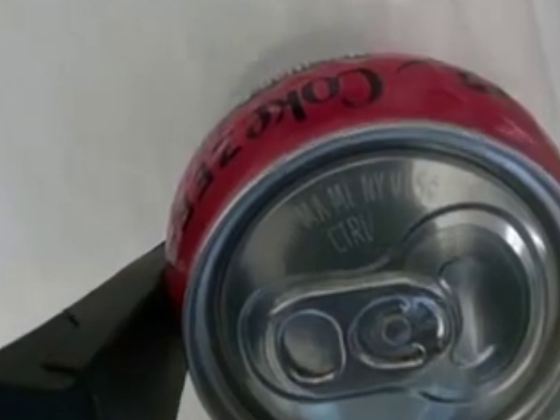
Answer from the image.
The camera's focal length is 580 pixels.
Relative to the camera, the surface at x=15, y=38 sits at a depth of 20.1cm.
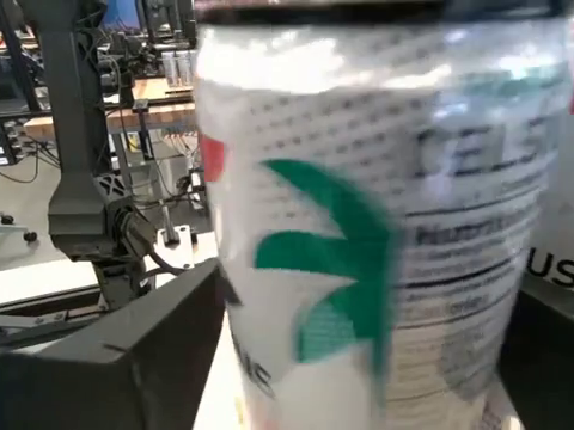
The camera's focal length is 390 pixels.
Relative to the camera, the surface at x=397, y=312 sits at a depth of 6.7cm.
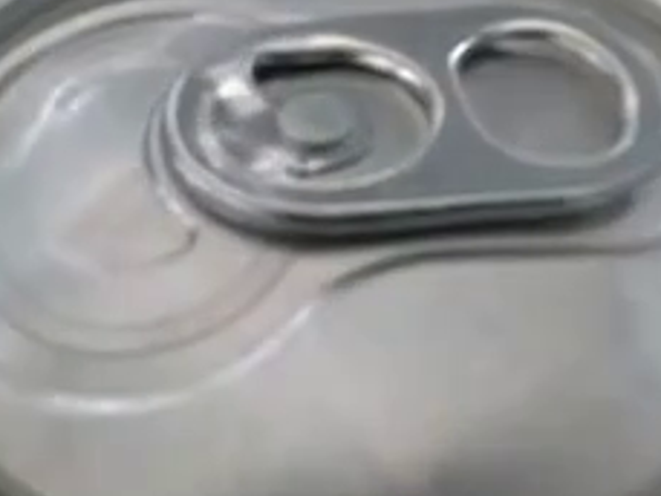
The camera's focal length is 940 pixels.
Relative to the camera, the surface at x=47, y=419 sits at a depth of 6.3cm.
